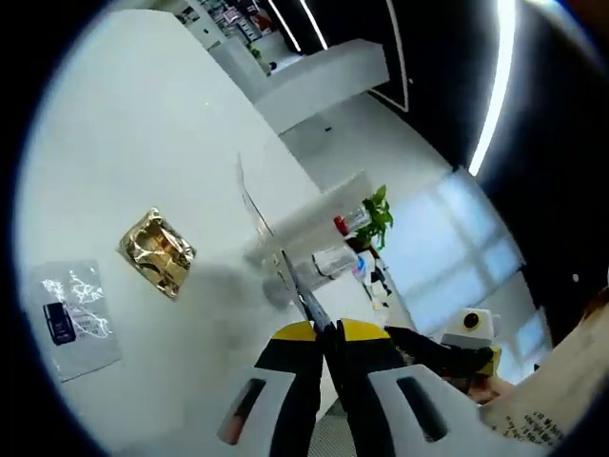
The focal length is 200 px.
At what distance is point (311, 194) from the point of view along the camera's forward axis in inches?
42.86

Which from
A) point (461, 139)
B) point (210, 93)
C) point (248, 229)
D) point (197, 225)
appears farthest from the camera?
point (461, 139)

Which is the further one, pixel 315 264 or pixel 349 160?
pixel 349 160

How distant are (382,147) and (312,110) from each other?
1150 millimetres

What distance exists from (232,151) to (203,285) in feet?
1.036

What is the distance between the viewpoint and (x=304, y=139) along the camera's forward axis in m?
3.094

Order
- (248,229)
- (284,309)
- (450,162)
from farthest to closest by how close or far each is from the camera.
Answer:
(450,162)
(248,229)
(284,309)

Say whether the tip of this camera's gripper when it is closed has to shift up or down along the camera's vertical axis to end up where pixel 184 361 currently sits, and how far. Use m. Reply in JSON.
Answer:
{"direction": "down", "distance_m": 0.041}

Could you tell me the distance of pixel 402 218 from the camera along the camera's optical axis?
2.332 meters

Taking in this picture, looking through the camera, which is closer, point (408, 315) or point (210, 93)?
point (210, 93)

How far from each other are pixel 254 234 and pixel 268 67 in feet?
13.565

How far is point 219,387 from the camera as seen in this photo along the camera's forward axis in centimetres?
10.6

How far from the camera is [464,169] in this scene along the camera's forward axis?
2.252m

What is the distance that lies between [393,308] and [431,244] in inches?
34.59

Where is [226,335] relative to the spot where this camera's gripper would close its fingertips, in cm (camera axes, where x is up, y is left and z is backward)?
(-4.1, 8.5, -2.4)

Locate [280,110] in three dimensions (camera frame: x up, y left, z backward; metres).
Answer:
(1.709, 0.614, -2.378)

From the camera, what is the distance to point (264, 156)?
22.71 inches

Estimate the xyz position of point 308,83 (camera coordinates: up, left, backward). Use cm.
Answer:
(197.1, 20.5, -209.4)

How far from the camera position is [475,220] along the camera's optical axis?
204.5 centimetres

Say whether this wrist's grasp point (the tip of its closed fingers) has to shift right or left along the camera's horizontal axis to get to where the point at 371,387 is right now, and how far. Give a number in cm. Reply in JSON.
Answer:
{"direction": "right", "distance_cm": 1.8}

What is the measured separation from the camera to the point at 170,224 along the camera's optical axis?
150mm

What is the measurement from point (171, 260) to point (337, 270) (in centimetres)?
18.6

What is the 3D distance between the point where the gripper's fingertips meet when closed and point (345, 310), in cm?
43.7

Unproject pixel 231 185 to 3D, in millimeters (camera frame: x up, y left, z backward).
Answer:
(81, 155, -305)

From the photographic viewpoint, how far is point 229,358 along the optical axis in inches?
5.35

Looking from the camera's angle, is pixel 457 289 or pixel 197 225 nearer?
pixel 197 225

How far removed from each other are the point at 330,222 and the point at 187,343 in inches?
8.65
